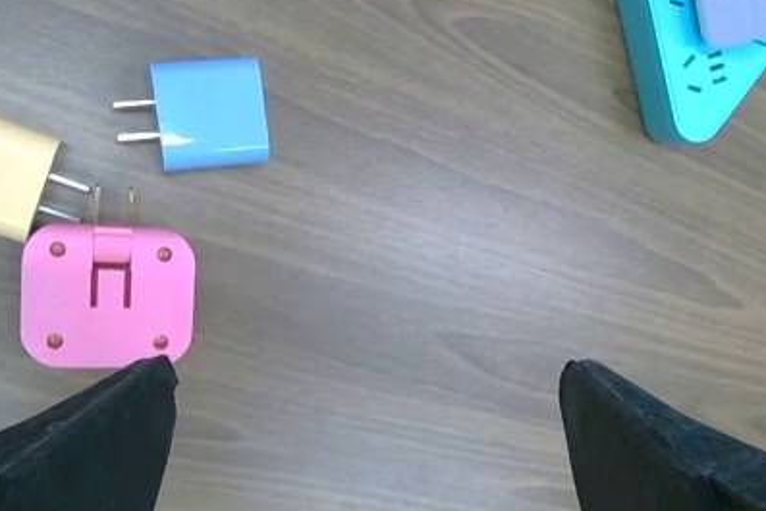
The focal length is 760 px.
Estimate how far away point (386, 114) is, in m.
0.347
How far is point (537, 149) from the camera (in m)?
0.378
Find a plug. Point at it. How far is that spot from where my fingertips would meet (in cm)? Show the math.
Where the fingertips would meet: pixel (367, 372), depth ≈ 14.9 cm
Plug: pixel (209, 107), depth ≈ 29.2 cm
Ahead = object depth - fingertip depth = 29.2 - 14.9 = 14.3 cm
Right of the fingertips ≈ -6.7 cm
Down from the fingertips ≈ -8.7 cm
Straight-line distance = √(ahead² + right² + down²) = √(14.3² + (-6.7)² + (-8.7)²) = 18.0 cm
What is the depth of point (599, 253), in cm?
39.9
